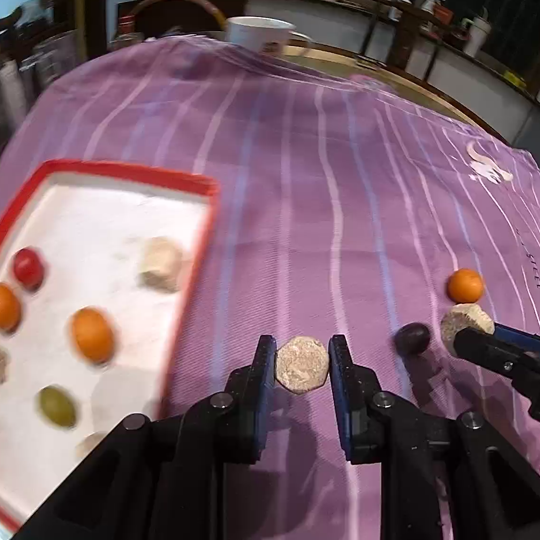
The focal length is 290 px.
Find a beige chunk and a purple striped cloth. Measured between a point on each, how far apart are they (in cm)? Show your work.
Beige chunk: at (302, 364), depth ≈ 10.8 cm
Purple striped cloth: at (304, 185), depth ≈ 27.2 cm
Difference in the image plane ≈ 11.6 cm
Depth difference = 27.2 - 10.8 = 16.4 cm
Distance = √(difference in the image plane² + depth difference²) = √(11.6² + 16.4²) = 20.1 cm
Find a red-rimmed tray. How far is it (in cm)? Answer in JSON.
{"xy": [81, 167], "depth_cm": 20.1}
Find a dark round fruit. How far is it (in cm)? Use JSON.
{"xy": [411, 338], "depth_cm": 19.4}
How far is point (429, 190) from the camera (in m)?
0.317
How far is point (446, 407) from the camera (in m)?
0.184
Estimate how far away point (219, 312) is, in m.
0.189
